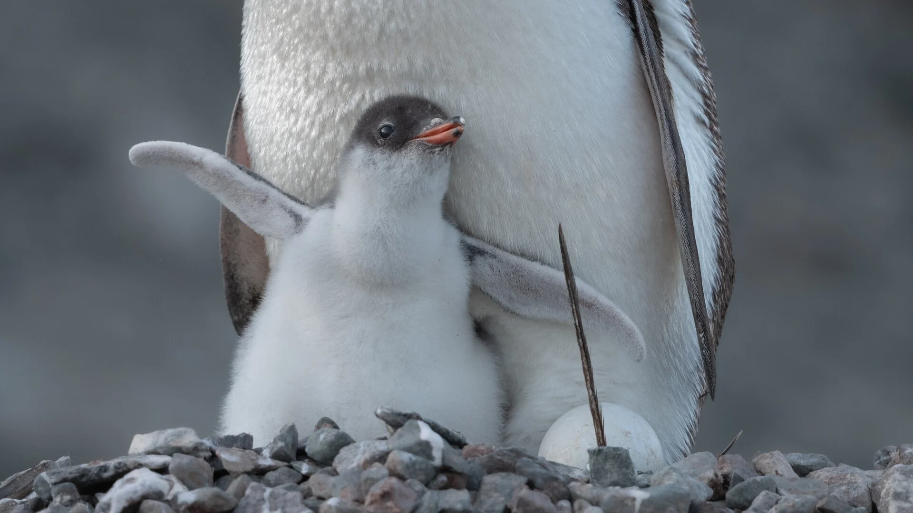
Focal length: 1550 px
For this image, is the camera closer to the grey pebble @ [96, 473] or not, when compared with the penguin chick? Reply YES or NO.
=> YES
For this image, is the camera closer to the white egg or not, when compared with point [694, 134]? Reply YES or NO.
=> YES
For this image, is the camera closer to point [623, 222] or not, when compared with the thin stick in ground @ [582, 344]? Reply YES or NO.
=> NO
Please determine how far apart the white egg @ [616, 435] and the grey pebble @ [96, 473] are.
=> approx 26.8 centimeters
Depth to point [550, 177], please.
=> 86.5 centimeters or so.
